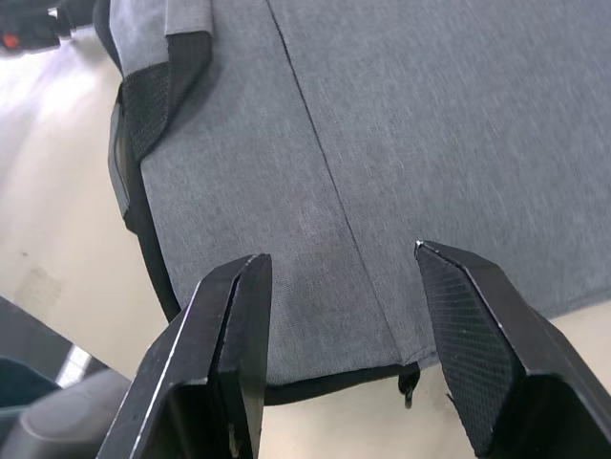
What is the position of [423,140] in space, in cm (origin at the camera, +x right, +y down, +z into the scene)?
(3.9, -2.9, 12.3)

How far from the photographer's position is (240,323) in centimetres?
6.5

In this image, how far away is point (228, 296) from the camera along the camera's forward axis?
70 mm

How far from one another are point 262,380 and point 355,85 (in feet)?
0.331

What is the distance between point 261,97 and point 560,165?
0.105 m

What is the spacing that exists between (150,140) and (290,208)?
0.198 ft

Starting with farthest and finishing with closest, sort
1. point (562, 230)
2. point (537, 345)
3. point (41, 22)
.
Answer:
point (41, 22) > point (562, 230) > point (537, 345)

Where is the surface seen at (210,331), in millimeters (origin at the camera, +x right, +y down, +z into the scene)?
(-16, 17, 63)

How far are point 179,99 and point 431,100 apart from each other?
0.090 m

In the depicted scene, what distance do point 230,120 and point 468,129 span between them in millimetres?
83

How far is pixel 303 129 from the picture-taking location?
132mm

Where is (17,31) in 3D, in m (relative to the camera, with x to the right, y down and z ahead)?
(-0.249, -0.171, 0.324)

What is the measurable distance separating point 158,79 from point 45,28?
27.8 cm

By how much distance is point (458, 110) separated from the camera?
12.5cm

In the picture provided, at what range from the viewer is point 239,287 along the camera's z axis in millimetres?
73

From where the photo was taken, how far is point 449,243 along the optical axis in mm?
117

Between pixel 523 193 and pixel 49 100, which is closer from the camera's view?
pixel 523 193

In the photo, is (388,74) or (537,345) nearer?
(537,345)

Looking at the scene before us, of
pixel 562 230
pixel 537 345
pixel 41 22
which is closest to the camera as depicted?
pixel 537 345

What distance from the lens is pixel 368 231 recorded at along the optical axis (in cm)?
12.1

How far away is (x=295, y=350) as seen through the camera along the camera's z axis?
12.0 centimetres

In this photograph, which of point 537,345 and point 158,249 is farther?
point 158,249

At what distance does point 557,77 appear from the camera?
12.9 cm
